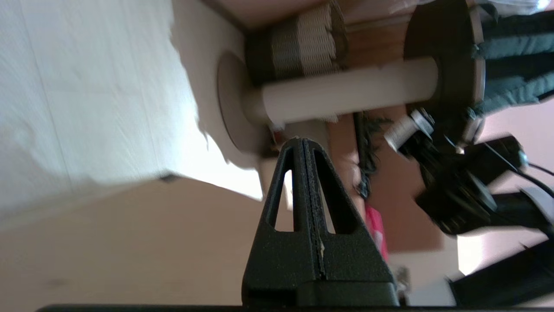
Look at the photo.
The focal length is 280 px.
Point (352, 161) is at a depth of 134.3 centimeters.
